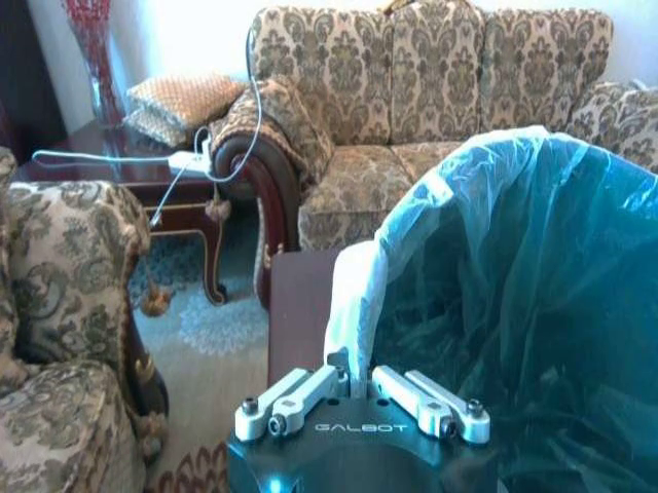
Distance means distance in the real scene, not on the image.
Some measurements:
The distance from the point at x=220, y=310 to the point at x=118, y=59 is 1.31 meters.
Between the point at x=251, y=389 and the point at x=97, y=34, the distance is 1.60 meters.
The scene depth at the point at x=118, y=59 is 1.89 meters.
